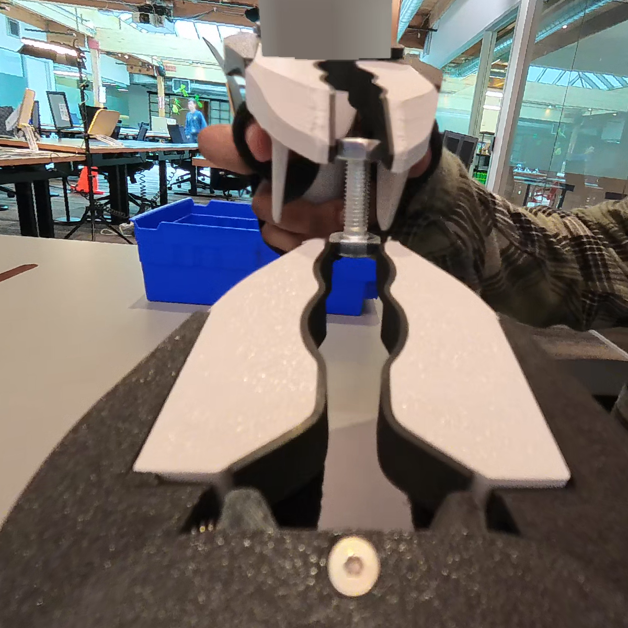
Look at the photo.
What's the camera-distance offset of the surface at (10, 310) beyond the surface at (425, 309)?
About 40.0 cm.

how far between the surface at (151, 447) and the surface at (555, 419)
About 6.7 cm.

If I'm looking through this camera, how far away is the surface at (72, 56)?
About 270.1 cm.

